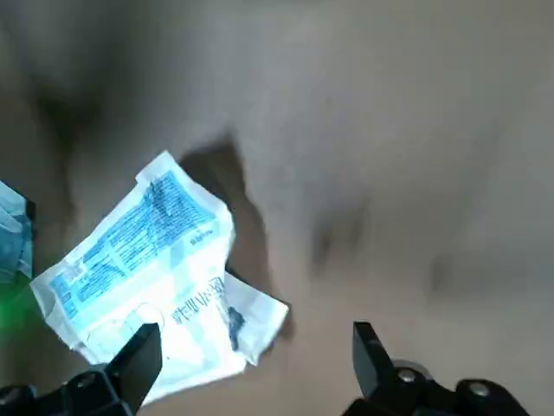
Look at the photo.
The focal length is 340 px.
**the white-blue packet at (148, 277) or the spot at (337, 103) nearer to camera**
Of the spot at (337, 103) and the white-blue packet at (148, 277), the one nearer the lens is the spot at (337, 103).

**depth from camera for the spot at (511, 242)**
The spot at (511, 242) appears at a camera distance of 0.150 meters.

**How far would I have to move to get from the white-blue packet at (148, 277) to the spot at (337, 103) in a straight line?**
The direct distance between the white-blue packet at (148, 277) and the spot at (337, 103) works out to 0.162 meters.

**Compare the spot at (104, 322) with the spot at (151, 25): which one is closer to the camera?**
In this photo, of the spot at (104, 322) and the spot at (151, 25), the one closer to the camera is the spot at (151, 25).

